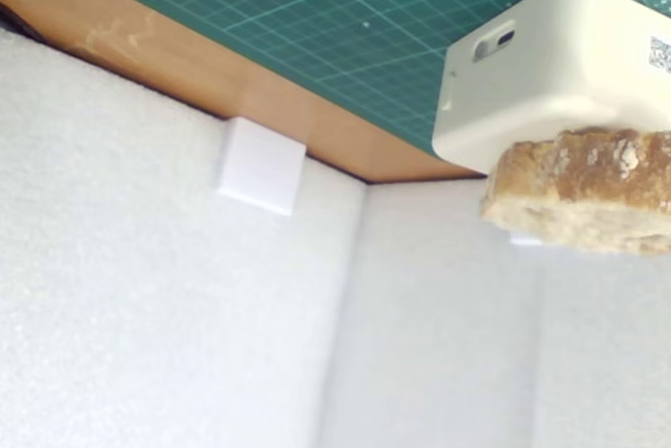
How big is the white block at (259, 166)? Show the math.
Physical size ≈ 6.8 cm
Opposite edges: (250, 203), (269, 129)
Size in the image = √((269 - 250)² + (203 - 129)²) = 76 px
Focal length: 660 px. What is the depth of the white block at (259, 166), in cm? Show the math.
Distance = focal length · physical size / size in the image = 660 · 6.8 / 76 = 59.1 cm
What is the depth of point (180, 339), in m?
0.527
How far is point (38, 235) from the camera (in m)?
0.465
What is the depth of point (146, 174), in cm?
52.4
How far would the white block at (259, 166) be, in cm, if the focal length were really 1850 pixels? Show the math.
Distance = focal length · physical size / size in the image = 1850 · 6.8 / 76 = 165.5 cm
